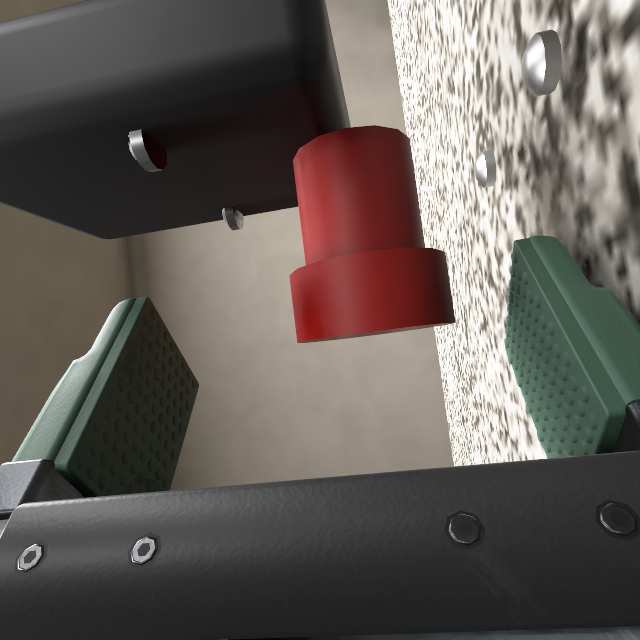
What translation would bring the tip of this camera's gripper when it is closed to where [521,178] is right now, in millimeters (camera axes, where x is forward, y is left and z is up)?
(11, -58, 44)

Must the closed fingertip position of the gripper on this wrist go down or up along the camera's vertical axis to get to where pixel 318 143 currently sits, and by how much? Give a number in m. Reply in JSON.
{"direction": "up", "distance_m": 0.046}

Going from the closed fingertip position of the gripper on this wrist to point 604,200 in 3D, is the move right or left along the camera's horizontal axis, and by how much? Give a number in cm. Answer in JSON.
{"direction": "right", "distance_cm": 5.3}

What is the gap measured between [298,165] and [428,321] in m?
0.06

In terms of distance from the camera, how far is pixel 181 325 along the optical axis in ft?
12.41

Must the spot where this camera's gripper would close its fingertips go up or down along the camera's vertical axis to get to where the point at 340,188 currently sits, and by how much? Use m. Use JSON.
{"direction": "up", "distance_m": 0.034}

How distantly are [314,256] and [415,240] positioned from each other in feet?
0.09

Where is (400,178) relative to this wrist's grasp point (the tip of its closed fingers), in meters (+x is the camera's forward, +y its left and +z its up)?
(-0.012, -0.017, 0.037)

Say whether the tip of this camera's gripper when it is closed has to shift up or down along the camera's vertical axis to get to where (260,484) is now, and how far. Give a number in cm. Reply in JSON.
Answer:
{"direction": "down", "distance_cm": 2.4}

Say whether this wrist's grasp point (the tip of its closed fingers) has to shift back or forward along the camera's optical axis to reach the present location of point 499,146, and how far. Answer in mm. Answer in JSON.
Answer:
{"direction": "forward", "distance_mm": 31}

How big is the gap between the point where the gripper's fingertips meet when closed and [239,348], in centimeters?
362.8

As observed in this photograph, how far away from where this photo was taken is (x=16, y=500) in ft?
0.27

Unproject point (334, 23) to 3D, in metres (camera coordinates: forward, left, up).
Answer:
(3.697, -0.116, 2.365)

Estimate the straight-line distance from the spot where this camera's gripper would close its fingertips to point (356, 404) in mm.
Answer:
3465

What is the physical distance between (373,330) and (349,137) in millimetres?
50

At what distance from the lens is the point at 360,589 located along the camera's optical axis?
0.181 ft

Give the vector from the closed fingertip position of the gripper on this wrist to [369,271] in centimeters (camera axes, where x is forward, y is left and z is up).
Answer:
(-2.2, -0.8, 1.2)

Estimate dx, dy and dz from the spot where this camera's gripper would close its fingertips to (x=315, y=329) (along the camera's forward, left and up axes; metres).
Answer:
(-0.015, 0.005, -0.002)

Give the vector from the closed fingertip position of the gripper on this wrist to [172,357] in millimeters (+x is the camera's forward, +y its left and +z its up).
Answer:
(2, 46, -10)

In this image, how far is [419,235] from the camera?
0.12 meters
